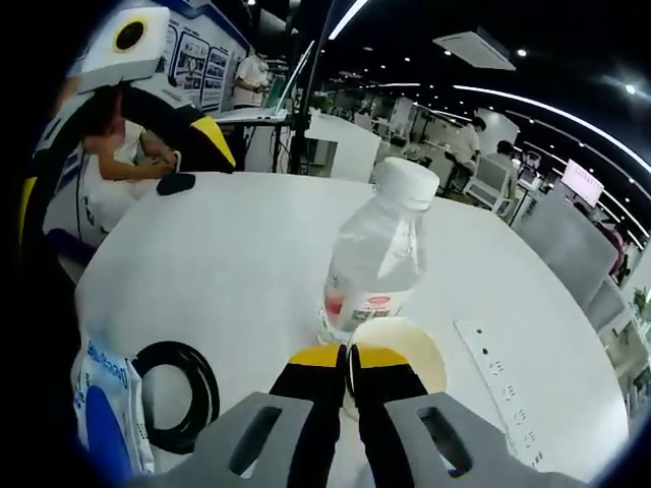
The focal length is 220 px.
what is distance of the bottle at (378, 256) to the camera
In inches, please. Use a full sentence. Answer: The distance from the camera to the bottle at (378, 256) is 4.9 inches.
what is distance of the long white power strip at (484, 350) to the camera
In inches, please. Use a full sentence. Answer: The distance from the camera to the long white power strip at (484, 350) is 8.9 inches.
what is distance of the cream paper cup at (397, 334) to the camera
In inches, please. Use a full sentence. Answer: The distance from the camera to the cream paper cup at (397, 334) is 5.4 inches.
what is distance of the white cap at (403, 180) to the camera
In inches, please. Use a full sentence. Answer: The distance from the camera to the white cap at (403, 180) is 4.2 inches.
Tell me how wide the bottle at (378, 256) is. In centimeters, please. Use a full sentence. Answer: The bottle at (378, 256) is roughly 5.9 centimeters across.
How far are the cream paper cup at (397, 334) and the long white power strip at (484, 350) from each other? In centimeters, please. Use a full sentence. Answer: The real-world distance between the cream paper cup at (397, 334) and the long white power strip at (484, 350) is approximately 19.9 centimeters.
